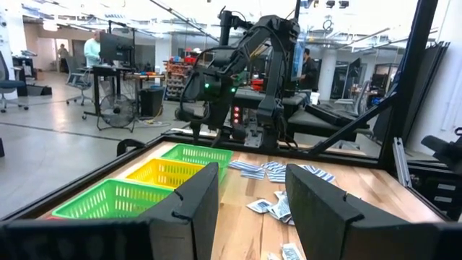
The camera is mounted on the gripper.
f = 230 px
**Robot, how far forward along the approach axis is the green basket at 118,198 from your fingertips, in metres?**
roughly 0.227 metres

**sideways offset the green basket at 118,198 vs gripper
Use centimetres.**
20.3 centimetres to the left

